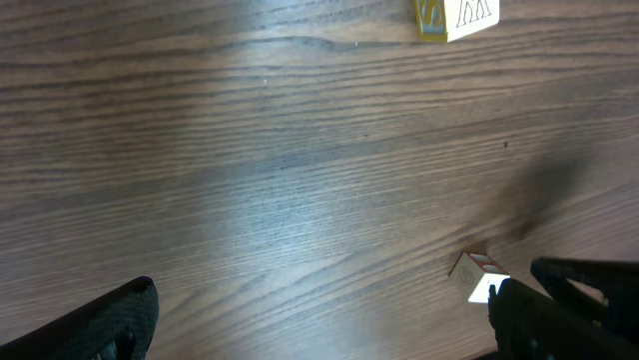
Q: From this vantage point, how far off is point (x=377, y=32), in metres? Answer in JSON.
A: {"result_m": 0.185}
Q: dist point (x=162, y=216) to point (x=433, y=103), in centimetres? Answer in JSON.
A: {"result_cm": 18.9}
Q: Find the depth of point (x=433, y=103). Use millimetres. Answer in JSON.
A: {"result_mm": 214}
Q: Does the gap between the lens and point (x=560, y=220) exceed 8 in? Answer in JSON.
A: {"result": true}
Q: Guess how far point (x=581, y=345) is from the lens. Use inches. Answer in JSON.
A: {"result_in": 2.5}
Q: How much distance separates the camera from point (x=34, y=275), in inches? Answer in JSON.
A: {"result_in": 7.8}
